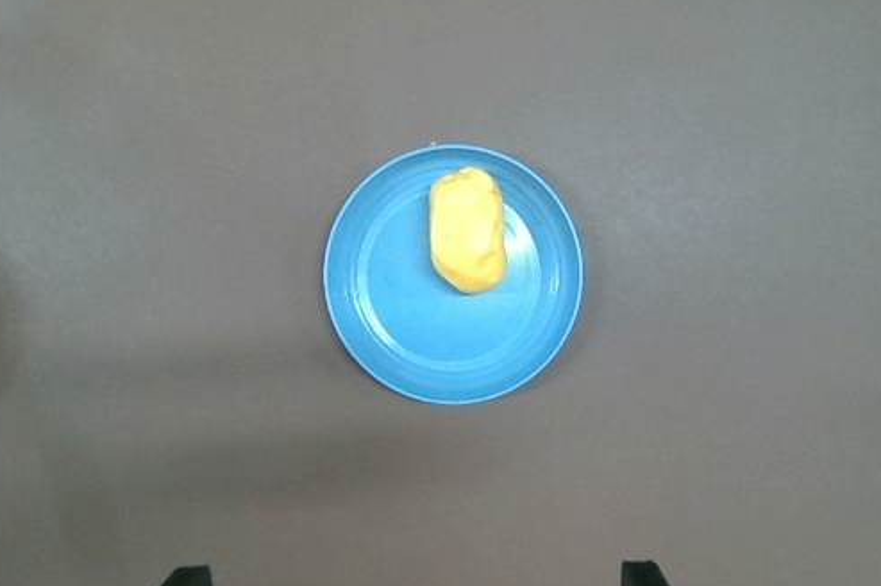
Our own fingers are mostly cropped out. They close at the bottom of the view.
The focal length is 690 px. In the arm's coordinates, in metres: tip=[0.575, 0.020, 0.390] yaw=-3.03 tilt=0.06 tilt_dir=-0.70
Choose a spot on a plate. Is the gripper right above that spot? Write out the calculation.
Plate: at (442, 345)
Spot straight below the gripper: (465, 363)
Gap right in the image ≈ -0.019 m
Gap up in the image ≈ 0.014 m
Image right, in the arm's axes = (cos(yaw), sin(yaw)) = (cos(-3.03), sin(-3.03)) = (-0.994, -0.111)
Image up, in the arm's axes = (-sin(yaw), cos(yaw)) = (0.111, -0.994)
Move = gap right * image right + gap up * image up = -0.019 * (-0.994, -0.111) + 0.014 * (0.111, -0.994) = (0.020, -0.012) m
Goal = tip + move = (0.575, 0.020) + (0.020, -0.012) = (0.595, 0.008) m
Length of the move = sqrt(0.020^2 + (-0.012)^2) = 0.023 m
Lined up (within 0.02 m)? 0.023 >= 0.02, so no
